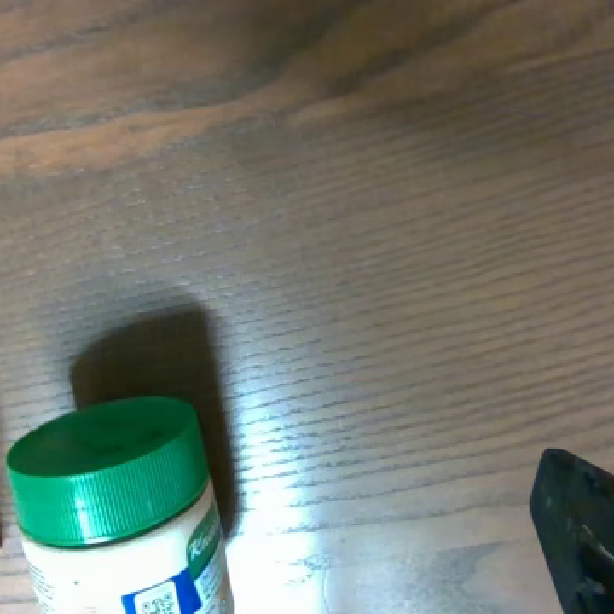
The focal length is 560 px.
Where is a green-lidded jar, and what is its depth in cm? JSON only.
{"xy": [108, 471], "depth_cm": 15.8}
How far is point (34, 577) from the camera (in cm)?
17.2
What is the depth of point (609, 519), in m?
0.075
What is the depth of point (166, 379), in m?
0.222
